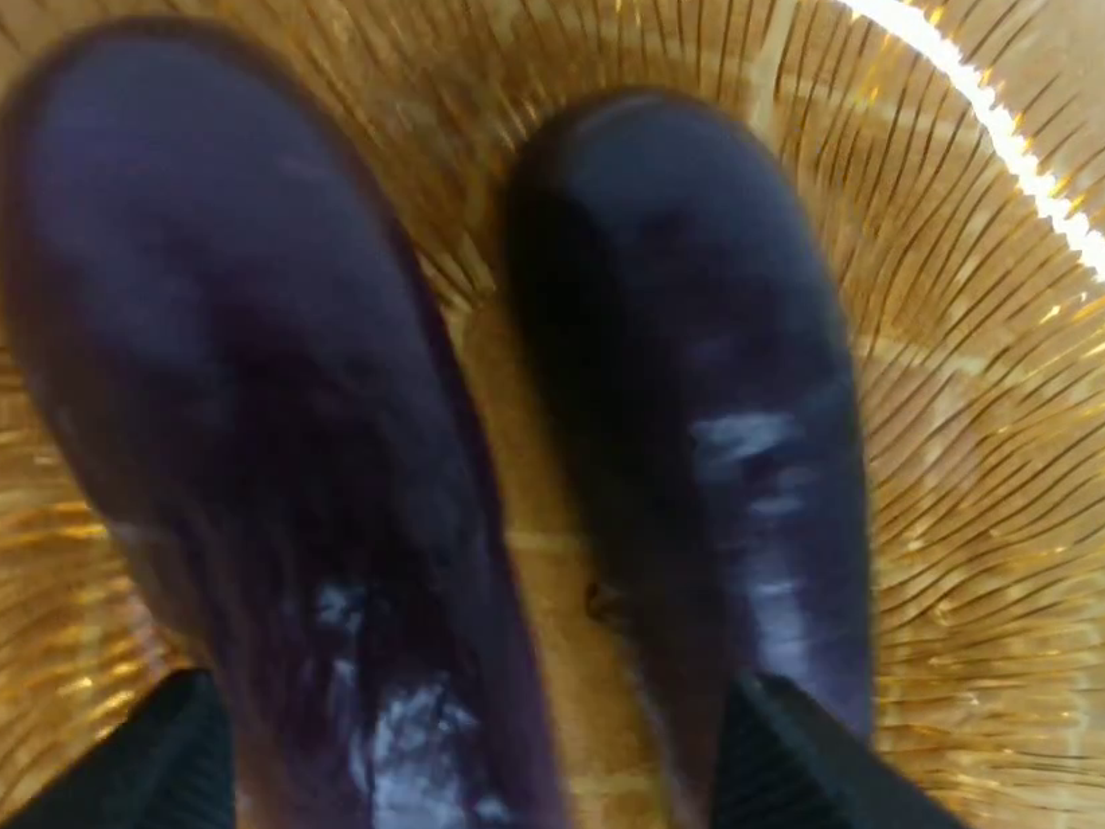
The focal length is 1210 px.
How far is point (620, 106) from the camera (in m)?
0.161
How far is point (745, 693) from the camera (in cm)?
11.0
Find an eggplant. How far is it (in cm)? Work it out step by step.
Pixel: (680, 320)
Opposite edges: (577, 497), (856, 407)
Apparent span = √((856 - 577)² + (497 - 407)²) = 293 px
Actual span ≈ 4.0 cm
Distance from the camera = focal length × actual span / apparent span = 1210 × 4.0 / 293 = 16.5 cm
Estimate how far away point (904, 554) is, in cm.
22.2
